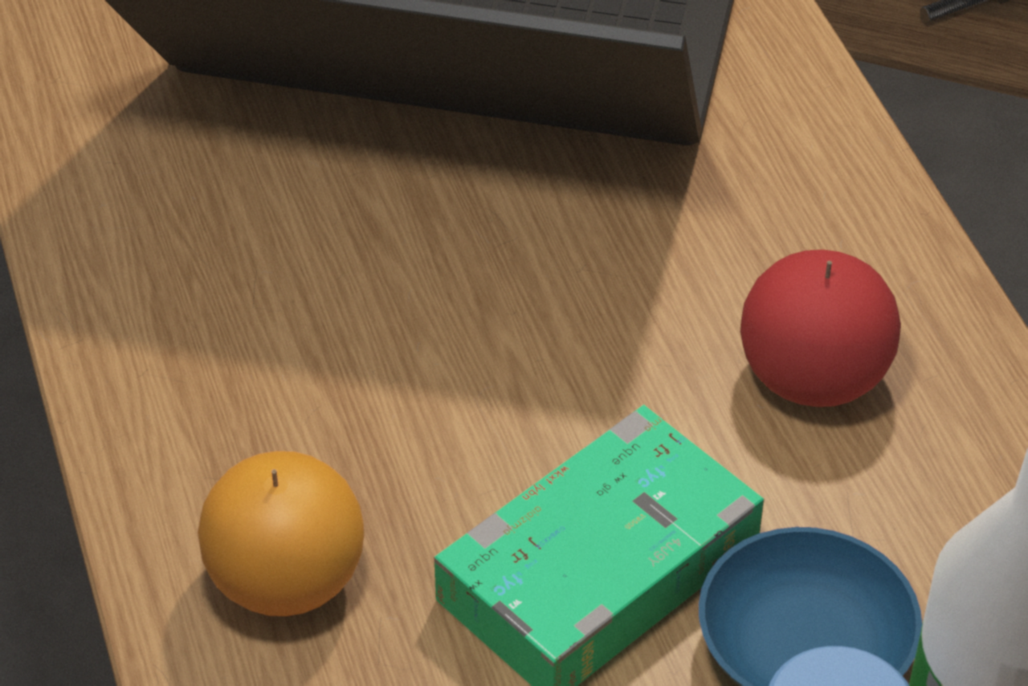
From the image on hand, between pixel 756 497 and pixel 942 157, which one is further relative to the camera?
pixel 942 157

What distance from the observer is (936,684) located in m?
0.932

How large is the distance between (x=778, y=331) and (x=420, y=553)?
0.209m

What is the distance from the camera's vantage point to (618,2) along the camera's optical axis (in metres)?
1.422

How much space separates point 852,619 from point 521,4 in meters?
0.474

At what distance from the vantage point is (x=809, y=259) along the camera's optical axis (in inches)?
46.91

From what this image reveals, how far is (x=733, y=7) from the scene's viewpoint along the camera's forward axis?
1439 millimetres

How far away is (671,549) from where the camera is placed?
111.4 cm

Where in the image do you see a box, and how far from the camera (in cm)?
(596, 550), 111.4 cm

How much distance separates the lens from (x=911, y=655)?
1.087 m

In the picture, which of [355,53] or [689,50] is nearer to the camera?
[355,53]

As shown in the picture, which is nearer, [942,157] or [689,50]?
[689,50]

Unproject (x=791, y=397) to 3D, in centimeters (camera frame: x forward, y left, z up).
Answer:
(119.6, -14.1, -2.7)

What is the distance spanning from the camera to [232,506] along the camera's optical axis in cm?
109.2

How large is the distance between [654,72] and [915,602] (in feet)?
0.992

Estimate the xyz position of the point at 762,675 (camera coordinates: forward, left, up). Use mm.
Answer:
(1104, -116, -155)

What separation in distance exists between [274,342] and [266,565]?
0.198 m

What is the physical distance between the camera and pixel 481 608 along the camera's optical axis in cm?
110.2
